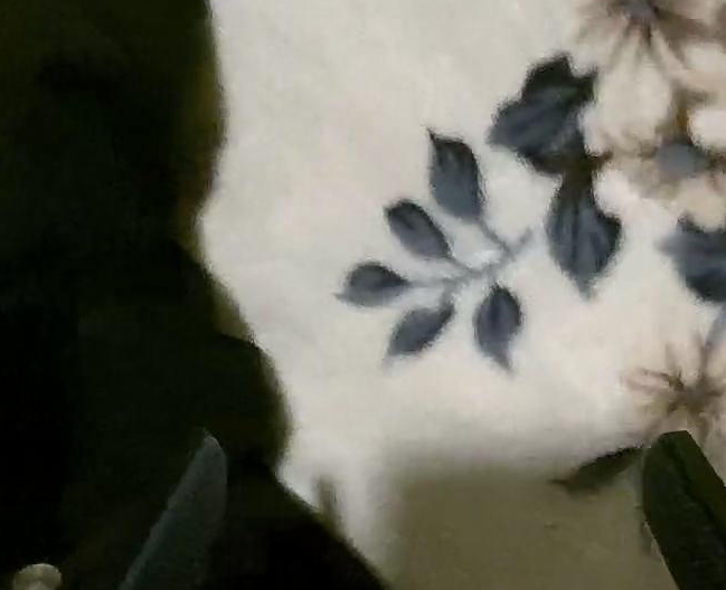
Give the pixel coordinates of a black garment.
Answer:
(45, 216)

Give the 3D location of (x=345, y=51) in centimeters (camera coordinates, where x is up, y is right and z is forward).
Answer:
(6.7, -0.6, 18.2)

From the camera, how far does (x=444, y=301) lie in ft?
0.546

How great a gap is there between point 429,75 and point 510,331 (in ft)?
0.224

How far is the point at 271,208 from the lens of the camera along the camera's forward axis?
7.60 inches

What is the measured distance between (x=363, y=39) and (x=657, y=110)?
8.3 cm

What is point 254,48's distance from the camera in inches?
7.84

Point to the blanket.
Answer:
(660, 194)

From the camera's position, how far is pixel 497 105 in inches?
6.26

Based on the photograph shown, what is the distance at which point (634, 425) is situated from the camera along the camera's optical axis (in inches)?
5.56

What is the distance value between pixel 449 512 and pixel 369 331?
0.051 metres

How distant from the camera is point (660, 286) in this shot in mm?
140

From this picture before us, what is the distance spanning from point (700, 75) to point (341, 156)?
0.311 feet

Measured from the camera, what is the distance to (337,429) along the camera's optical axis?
0.597 feet

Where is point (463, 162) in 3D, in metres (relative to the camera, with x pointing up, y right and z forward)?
(0.032, 0.024, 0.163)

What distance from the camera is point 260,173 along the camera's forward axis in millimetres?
195
